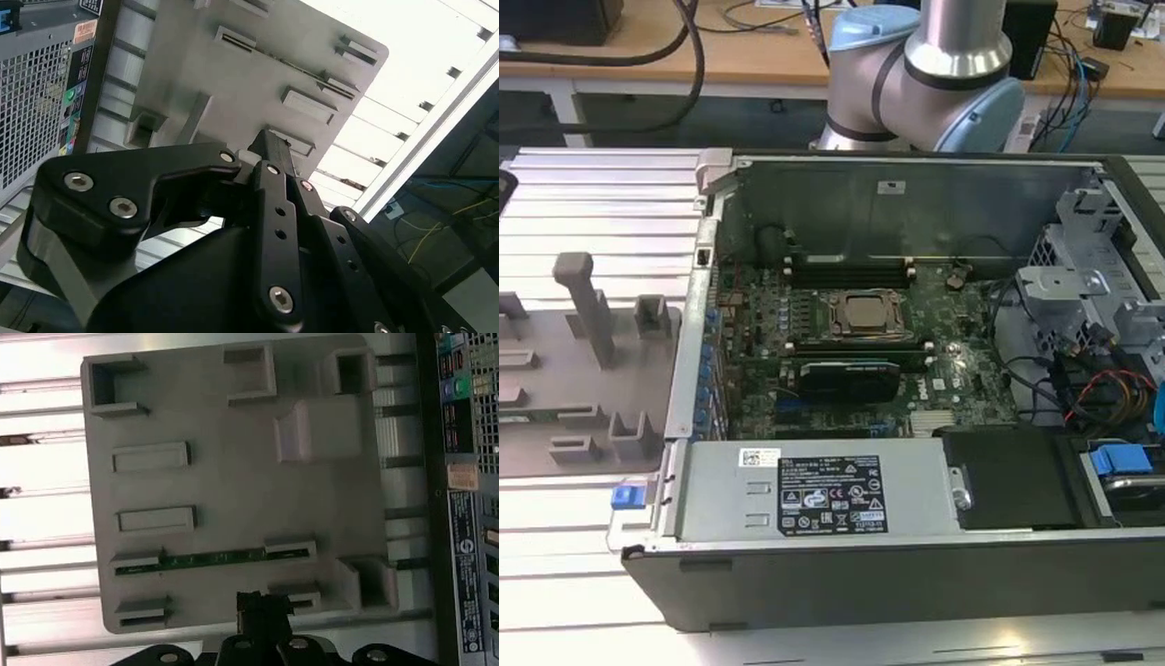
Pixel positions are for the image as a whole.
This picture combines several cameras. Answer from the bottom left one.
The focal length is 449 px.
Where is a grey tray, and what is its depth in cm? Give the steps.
Position in the image: (213, 402)
Endpoints: (92, 497), (380, 470)
Size in the image = sqrt((380 - 92)^2 + (497 - 470)^2) = 289 px
True size: about 21.7 cm
Distance from the camera = focal length * true size / size in the image = 449 * 21.7 / 289 = 33.7 cm
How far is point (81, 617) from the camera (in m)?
0.337
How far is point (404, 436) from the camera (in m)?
0.344
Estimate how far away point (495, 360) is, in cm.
26.2
